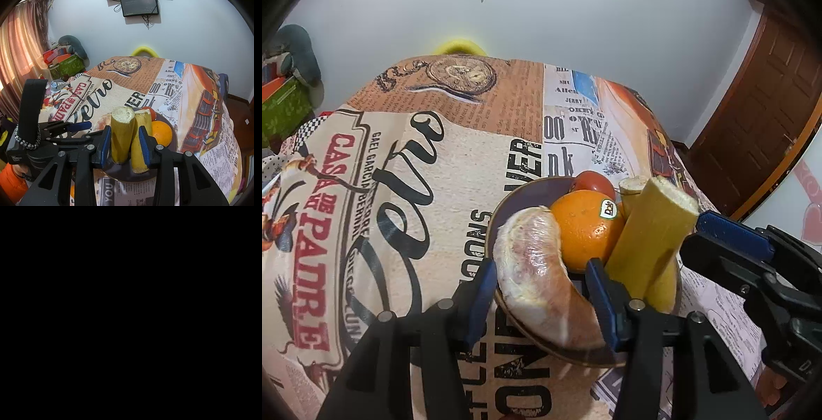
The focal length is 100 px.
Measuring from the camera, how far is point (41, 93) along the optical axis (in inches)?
2.90

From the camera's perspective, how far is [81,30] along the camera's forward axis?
104.5 cm

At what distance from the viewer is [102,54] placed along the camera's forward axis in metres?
1.28

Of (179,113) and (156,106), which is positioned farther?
(156,106)

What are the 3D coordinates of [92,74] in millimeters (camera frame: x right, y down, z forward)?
(-154, -151, 448)

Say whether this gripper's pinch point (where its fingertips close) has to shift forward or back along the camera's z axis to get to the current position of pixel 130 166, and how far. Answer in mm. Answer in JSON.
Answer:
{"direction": "forward", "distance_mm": 38}

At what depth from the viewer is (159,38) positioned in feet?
2.86

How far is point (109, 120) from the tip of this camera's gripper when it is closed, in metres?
0.09

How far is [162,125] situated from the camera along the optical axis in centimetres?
18.2

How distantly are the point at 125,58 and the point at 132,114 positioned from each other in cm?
43.9

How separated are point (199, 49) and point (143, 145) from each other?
4.189 ft

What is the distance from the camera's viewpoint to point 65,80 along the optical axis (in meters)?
1.23

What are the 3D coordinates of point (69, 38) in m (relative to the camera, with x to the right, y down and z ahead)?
(-0.806, -0.983, 1.033)

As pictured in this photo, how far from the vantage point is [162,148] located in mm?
73

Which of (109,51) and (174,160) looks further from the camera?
(109,51)

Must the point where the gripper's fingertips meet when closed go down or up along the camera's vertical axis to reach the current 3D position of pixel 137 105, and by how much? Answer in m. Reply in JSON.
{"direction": "up", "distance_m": 0.034}

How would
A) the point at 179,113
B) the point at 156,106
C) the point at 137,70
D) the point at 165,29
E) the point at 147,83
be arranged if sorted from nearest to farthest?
1. the point at 179,113
2. the point at 156,106
3. the point at 147,83
4. the point at 137,70
5. the point at 165,29

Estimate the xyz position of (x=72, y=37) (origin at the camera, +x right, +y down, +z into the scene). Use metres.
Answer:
(-0.762, -1.001, 1.044)

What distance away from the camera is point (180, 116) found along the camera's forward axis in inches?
9.07

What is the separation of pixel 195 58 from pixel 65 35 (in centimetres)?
188.0

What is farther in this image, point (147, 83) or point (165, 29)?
point (165, 29)

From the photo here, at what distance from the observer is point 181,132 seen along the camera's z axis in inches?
7.89

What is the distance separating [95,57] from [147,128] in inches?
58.51

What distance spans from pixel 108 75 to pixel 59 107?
9.54 inches

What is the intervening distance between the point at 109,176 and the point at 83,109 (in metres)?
0.22

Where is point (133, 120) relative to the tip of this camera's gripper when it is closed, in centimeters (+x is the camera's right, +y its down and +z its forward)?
(1.1, -1.6, -0.3)

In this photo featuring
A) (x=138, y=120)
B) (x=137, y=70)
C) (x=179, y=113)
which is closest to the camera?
(x=138, y=120)
